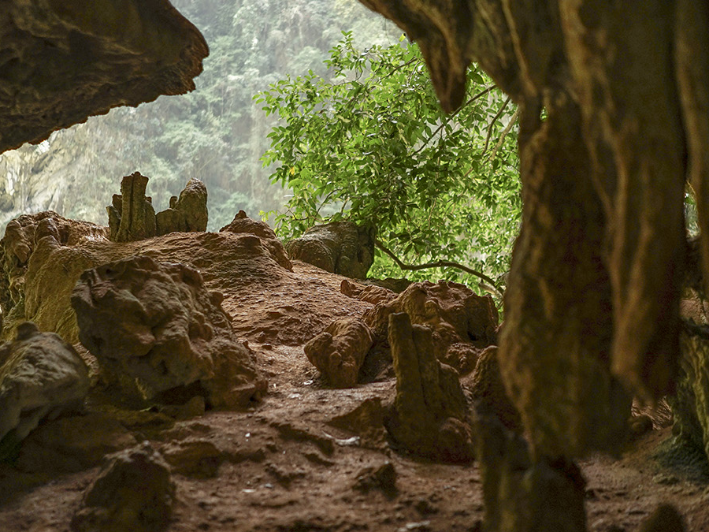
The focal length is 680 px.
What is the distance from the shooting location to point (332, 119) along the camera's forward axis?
6823 millimetres

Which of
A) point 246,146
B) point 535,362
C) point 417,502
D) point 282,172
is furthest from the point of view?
point 246,146

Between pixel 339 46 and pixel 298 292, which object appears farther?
pixel 339 46

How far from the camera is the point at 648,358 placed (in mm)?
1730

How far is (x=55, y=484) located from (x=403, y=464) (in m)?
1.58

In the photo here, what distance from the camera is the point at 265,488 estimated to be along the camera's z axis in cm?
302

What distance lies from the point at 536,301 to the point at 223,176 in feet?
93.4

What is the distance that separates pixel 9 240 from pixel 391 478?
506cm

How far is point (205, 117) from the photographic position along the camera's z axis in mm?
29827

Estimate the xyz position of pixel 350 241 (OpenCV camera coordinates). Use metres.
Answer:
(-0.05, -0.28, 7.75)

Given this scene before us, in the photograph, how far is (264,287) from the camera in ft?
19.2

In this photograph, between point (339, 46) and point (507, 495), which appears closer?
point (507, 495)

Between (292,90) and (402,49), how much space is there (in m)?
1.18

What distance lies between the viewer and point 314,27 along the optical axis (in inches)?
1202

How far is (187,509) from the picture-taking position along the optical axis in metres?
2.77

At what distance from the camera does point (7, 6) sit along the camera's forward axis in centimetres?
308

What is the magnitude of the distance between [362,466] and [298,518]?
576mm

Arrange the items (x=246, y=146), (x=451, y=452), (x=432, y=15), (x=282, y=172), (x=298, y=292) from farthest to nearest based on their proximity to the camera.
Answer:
(x=246, y=146) > (x=282, y=172) > (x=298, y=292) > (x=451, y=452) > (x=432, y=15)

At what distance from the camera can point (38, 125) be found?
13.1ft

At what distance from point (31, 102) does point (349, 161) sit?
3.35m

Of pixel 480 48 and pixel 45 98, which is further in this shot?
pixel 45 98

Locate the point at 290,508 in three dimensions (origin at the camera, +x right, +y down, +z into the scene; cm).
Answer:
(-26, 100, 284)

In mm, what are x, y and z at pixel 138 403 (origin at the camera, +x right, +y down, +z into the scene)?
(-1145, 728, 3644)
